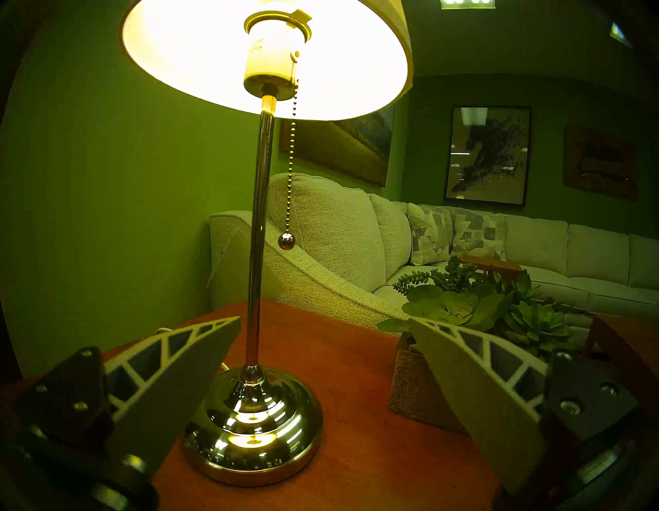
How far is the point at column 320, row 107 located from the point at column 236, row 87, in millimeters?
93
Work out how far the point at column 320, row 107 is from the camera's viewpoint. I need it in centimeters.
26.5
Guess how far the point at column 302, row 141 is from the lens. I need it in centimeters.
109.2
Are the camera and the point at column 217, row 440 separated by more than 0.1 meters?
Yes.
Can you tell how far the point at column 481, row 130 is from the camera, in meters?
2.342
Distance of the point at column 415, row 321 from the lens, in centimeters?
10.2
